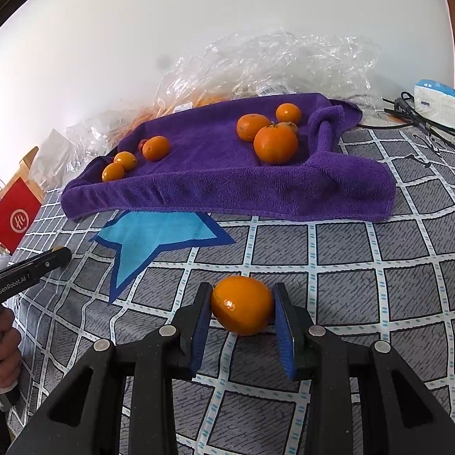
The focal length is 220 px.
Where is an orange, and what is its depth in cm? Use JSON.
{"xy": [242, 304], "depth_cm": 9.9}
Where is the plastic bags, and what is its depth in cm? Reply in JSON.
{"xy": [274, 61], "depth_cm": 30.8}
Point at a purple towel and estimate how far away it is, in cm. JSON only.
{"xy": [223, 190], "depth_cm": 16.5}
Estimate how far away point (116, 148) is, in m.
0.32
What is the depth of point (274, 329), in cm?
11.0
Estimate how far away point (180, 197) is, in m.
0.18
